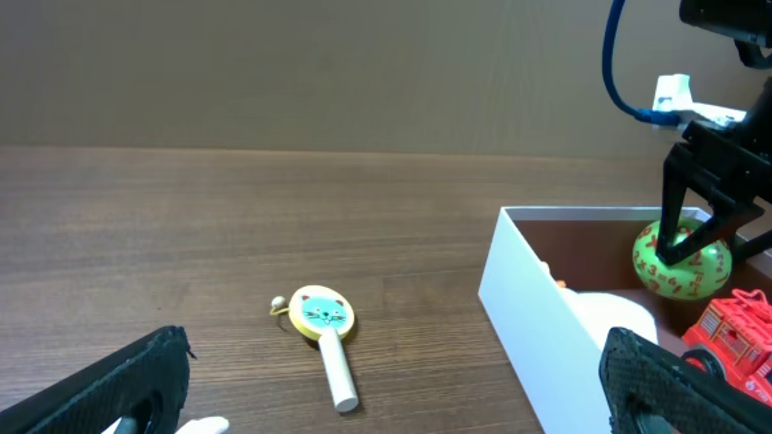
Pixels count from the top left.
Suppose this photo were printed on window glass so it reads correctly from indoors. Seen from outdoors, is the yellow disc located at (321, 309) to the left or right of the ball?
[A] right [B] left
Answer:
[A] right
Does moving the ball a short way to the right in the image take it farther from the yellow disc?
[A] yes [B] no
Answer:
[A] yes
